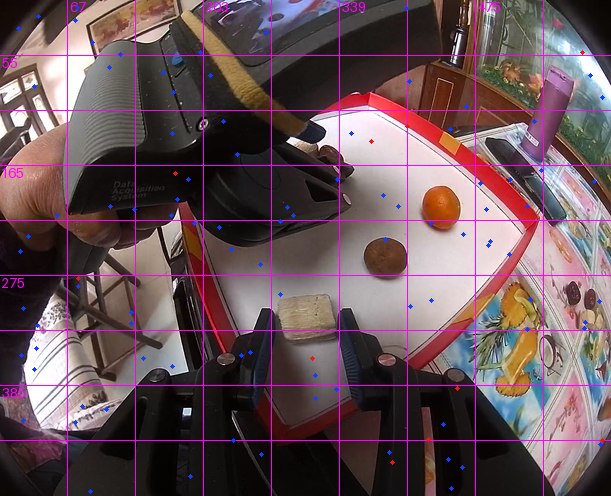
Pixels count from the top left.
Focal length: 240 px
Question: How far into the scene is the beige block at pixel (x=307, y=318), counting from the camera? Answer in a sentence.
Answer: The beige block at pixel (x=307, y=318) has a depth from the camera of 0.111 m.

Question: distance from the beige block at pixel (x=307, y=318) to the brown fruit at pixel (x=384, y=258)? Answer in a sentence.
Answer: The Euclidean distance from the beige block at pixel (x=307, y=318) to the brown fruit at pixel (x=384, y=258) measures 0.053 m.

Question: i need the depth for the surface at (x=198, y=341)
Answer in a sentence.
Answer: The camera is separated from the surface at (x=198, y=341) by 0.143 m.

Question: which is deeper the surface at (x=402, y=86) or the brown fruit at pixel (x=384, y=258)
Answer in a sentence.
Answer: Of the surface at (x=402, y=86) and the brown fruit at pixel (x=384, y=258), the one with the larger depth is the surface at (x=402, y=86).

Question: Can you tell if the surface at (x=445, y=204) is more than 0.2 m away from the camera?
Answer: No.

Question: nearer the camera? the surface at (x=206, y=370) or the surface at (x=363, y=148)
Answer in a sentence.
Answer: Of the surface at (x=206, y=370) and the surface at (x=363, y=148), the shallower in depth is the surface at (x=206, y=370).

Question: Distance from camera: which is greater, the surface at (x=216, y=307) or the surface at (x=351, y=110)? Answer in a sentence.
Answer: Comparing the surface at (x=351, y=110) and the surface at (x=216, y=307), the more distant object is the surface at (x=351, y=110).

